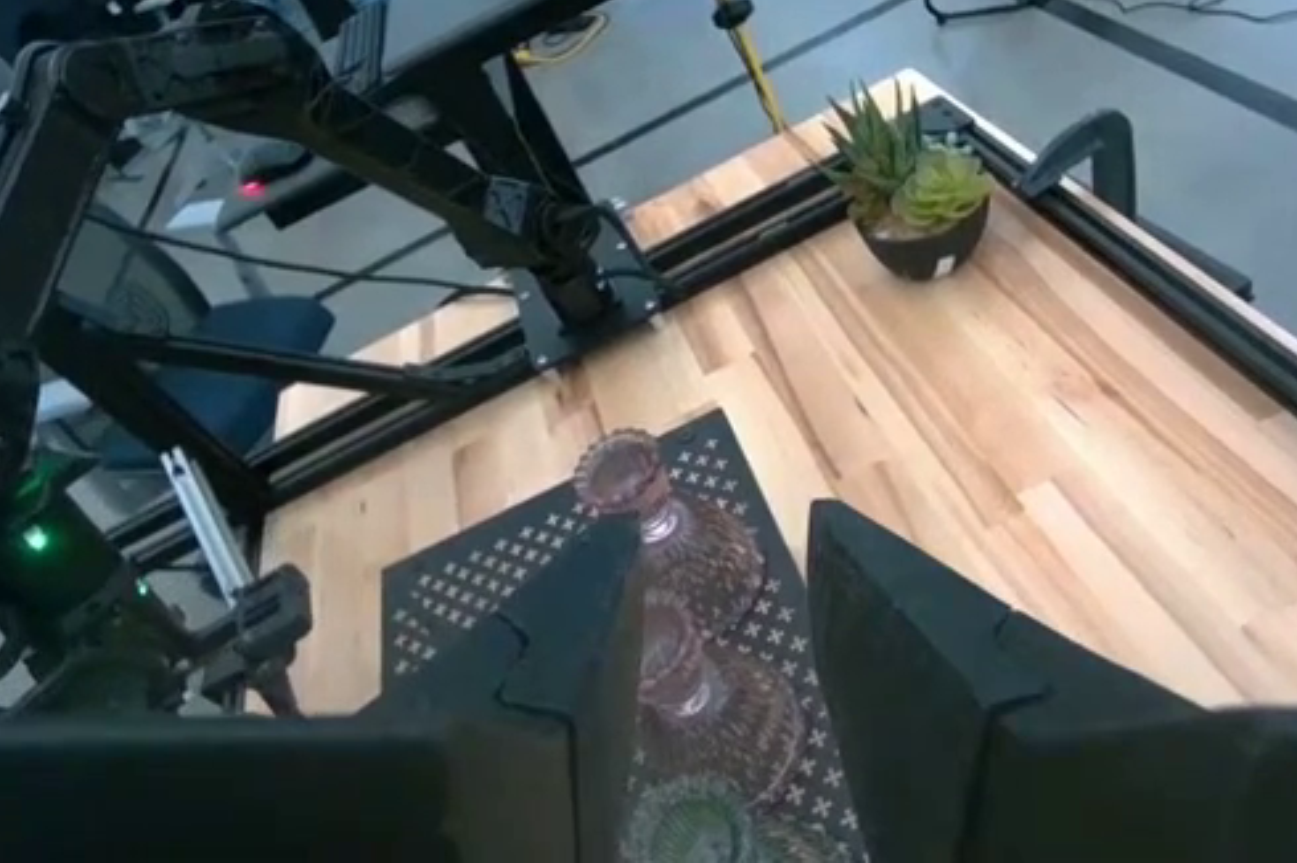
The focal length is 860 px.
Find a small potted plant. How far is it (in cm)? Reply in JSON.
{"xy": [911, 178], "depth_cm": 64.2}
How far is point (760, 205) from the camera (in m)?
0.808
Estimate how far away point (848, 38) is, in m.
2.831
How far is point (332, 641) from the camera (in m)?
0.668
